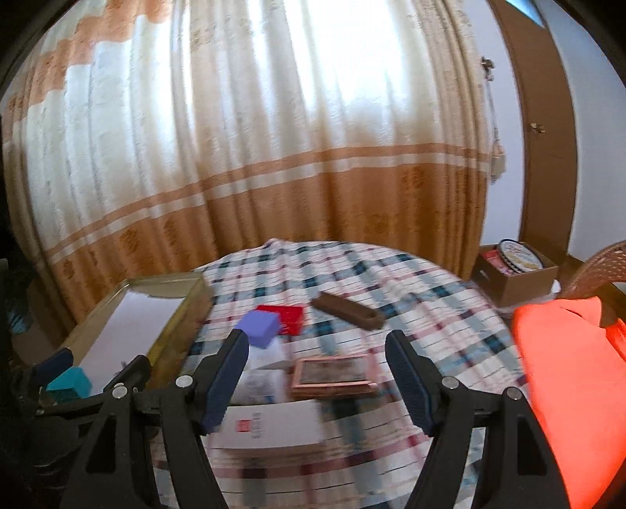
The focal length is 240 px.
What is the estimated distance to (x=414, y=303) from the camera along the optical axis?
27.7 cm

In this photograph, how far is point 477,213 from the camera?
27.15 inches

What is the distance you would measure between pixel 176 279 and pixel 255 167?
1.194ft

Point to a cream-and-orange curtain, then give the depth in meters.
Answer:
(274, 165), 0.575 meters

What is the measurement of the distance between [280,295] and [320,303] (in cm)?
7.8

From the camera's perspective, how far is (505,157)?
0.723m

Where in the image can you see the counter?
(411, 282)

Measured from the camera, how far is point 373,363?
0.201 meters

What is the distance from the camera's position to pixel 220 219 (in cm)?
63.1

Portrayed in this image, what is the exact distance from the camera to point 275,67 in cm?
44.4

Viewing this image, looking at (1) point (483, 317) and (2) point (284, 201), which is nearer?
(1) point (483, 317)

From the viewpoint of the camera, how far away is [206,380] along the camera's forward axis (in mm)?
73

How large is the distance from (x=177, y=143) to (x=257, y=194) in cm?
29.2

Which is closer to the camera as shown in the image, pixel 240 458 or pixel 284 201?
pixel 240 458

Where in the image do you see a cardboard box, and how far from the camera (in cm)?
[517, 280], 65.9 cm

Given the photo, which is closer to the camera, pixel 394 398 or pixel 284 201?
pixel 394 398

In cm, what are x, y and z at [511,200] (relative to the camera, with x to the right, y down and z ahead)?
(98.2, -34.4, 86.6)

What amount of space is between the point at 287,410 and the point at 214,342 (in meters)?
0.158

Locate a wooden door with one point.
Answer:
(544,129)

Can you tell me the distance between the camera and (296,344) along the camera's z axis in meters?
0.260

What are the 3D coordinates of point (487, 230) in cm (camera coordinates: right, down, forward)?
(81.0, -18.5, 91.3)
